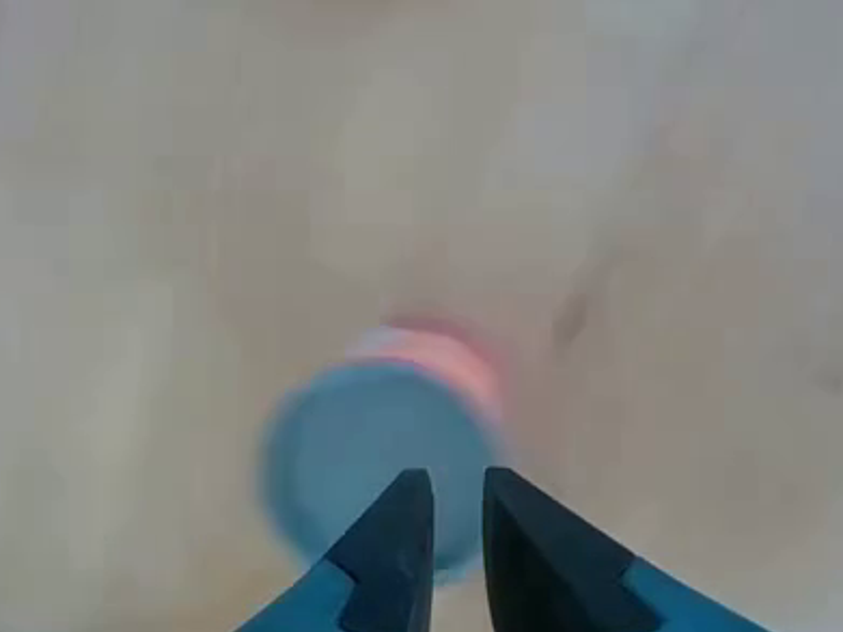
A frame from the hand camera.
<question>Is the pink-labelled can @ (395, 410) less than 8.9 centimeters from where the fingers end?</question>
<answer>yes</answer>
